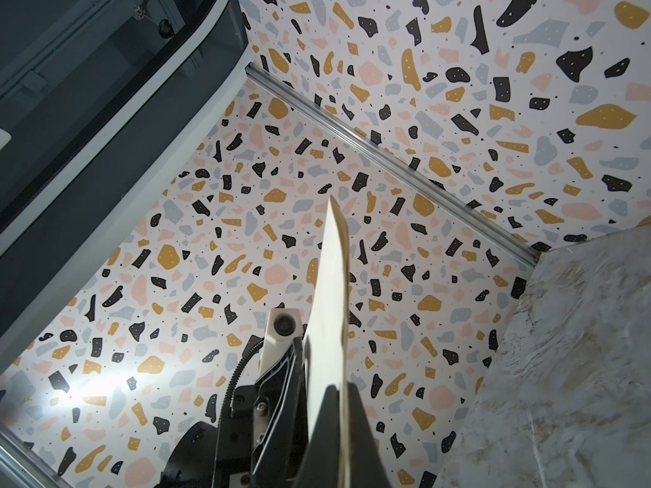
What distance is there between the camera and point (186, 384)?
0.69 m

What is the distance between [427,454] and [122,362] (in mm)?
767

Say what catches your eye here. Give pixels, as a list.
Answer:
- letter [330, 316]

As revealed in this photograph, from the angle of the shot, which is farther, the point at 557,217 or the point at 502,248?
the point at 502,248

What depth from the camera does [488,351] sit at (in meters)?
0.67

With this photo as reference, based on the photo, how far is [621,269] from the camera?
426 mm

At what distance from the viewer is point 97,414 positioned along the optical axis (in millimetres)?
683

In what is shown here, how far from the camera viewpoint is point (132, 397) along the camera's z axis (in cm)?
68.8

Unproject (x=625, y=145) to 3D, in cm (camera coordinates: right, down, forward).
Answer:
(44.9, -13.8, 38.3)

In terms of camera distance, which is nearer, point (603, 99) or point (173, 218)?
point (603, 99)

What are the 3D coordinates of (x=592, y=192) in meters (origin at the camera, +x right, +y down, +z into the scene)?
(0.488, -0.087, 0.471)

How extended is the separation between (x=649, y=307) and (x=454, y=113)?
418 millimetres

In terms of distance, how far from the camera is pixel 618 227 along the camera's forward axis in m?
0.49

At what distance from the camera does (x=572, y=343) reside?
437 millimetres

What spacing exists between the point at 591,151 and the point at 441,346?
1.593 feet

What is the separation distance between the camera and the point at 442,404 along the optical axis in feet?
2.14

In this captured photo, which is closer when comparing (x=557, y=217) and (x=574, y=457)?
(x=574, y=457)

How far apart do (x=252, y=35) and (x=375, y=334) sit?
815 millimetres
